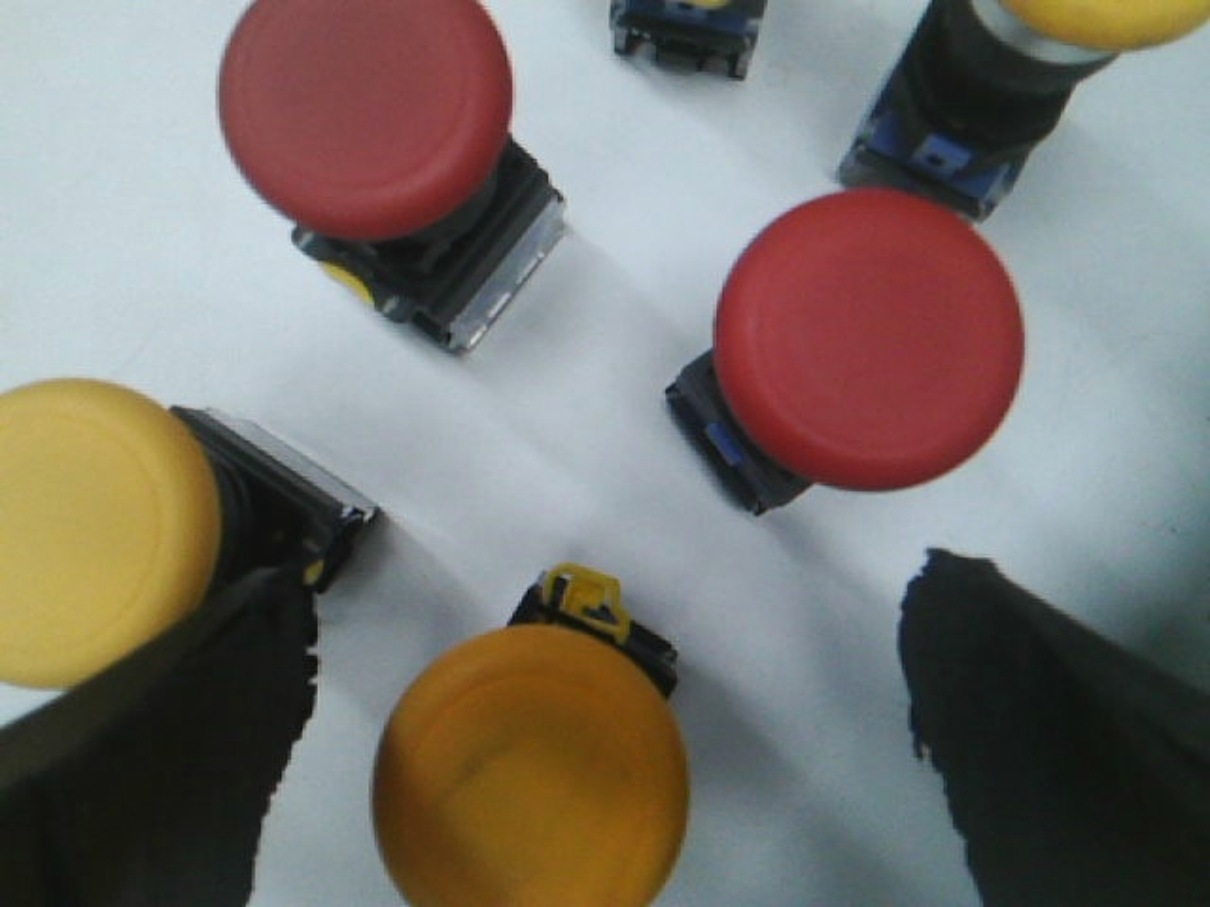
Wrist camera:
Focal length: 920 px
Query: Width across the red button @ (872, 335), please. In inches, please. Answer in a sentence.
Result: Measured across, the red button @ (872, 335) comes to 1.5 inches.
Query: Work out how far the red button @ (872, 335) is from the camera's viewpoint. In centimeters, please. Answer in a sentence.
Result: The camera sees the red button @ (872, 335) at a depth of 11.4 centimeters.
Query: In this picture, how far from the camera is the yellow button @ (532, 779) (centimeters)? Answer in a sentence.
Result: The depth of the yellow button @ (532, 779) is 10.9 centimeters.
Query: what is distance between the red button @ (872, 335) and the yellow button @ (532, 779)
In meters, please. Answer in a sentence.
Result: The direct distance between the red button @ (872, 335) and the yellow button @ (532, 779) works out to 0.067 meters.
